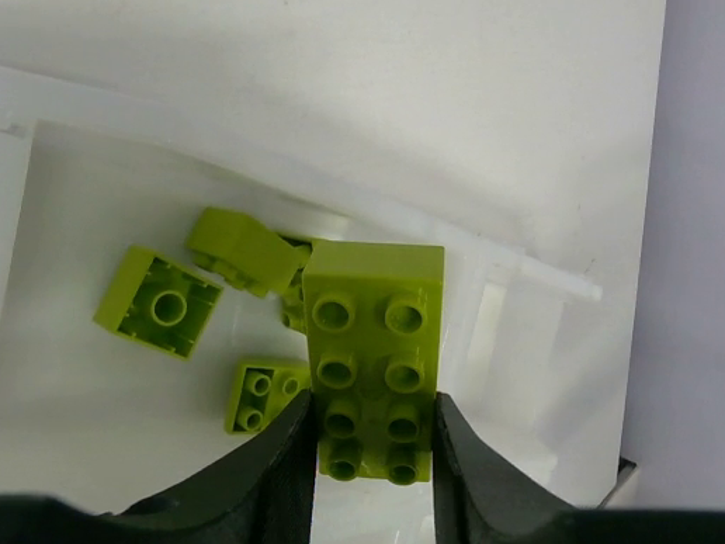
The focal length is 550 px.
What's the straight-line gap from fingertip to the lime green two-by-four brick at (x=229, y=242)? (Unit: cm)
~9 cm
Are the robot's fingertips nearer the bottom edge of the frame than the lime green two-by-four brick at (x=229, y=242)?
yep
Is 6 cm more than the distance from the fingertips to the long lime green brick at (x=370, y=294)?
yep
